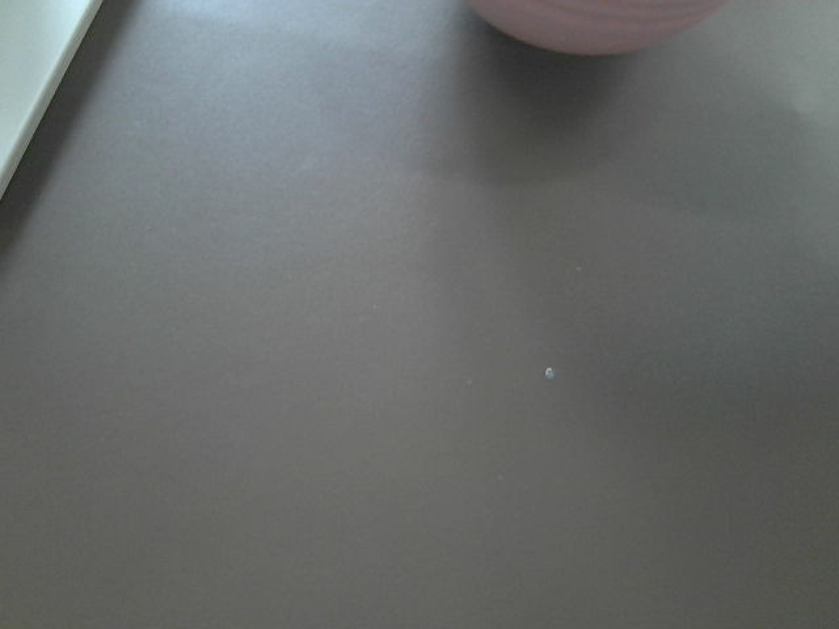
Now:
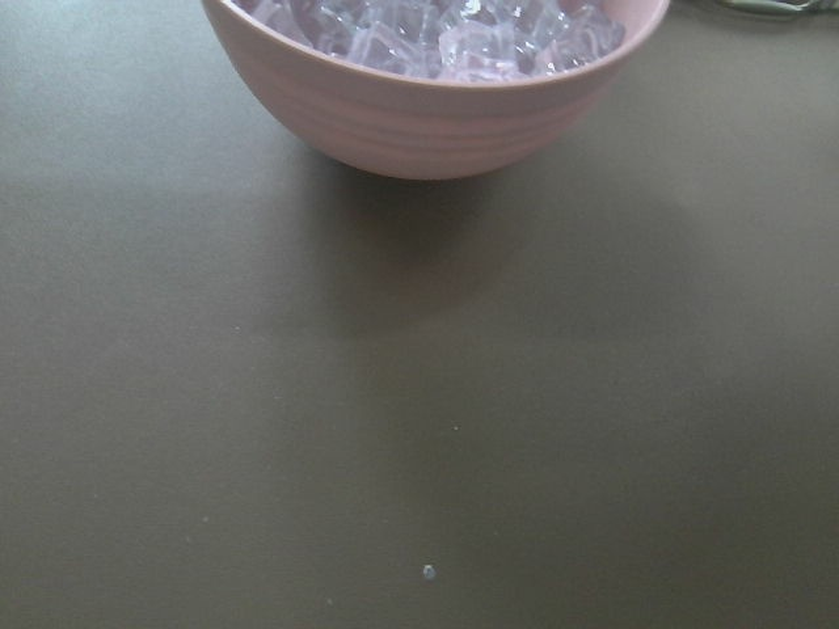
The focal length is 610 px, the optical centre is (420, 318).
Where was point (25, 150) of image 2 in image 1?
out of view
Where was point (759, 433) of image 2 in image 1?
out of view
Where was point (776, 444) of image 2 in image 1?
out of view
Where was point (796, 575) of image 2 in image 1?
out of view
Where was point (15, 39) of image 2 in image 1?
out of view
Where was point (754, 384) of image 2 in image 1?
out of view
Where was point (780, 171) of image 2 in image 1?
out of view
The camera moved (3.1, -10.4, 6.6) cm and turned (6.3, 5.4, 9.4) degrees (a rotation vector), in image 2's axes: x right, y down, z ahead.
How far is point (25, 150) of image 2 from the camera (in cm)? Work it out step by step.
In image 1: out of view, so can't triangulate
Depth ≈ 27.0 cm
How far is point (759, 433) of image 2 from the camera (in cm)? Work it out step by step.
In image 1: out of view, so can't triangulate
Depth ≈ 26.4 cm
